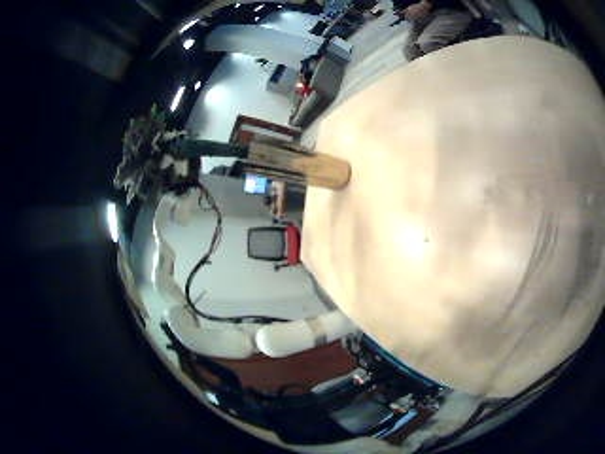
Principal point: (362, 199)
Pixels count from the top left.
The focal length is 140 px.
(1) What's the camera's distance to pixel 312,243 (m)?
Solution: 0.579 metres
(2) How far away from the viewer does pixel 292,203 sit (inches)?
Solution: 92.6 inches
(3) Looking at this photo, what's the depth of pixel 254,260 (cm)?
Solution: 173.6 centimetres
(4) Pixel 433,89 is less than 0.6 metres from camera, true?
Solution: yes
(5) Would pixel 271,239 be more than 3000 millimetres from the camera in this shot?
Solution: no
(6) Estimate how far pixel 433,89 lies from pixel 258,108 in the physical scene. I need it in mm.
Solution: 4218 millimetres
